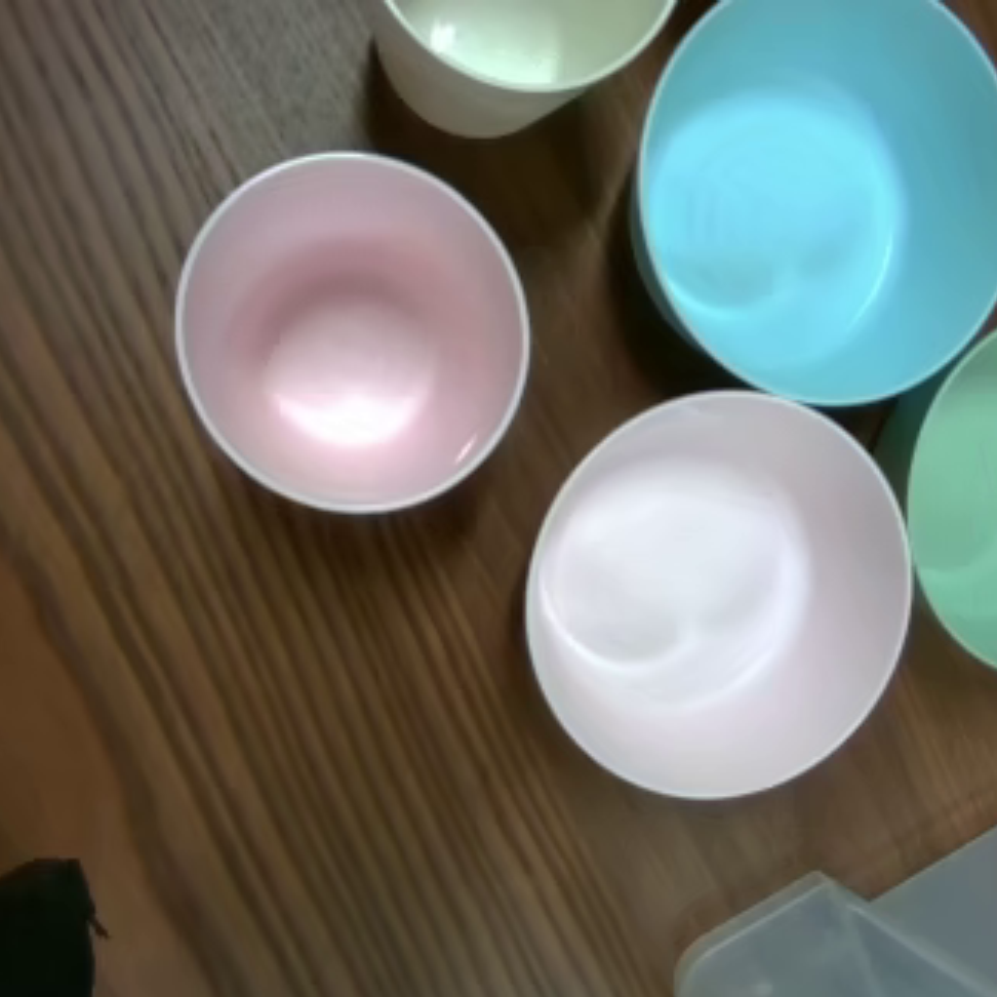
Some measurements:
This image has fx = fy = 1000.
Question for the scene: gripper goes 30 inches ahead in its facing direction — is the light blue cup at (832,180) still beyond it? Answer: Nope.
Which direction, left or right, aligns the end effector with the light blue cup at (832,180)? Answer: Right.
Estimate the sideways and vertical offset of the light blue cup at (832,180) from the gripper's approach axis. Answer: Right: 3.3 inches and up: 1.6 inches.
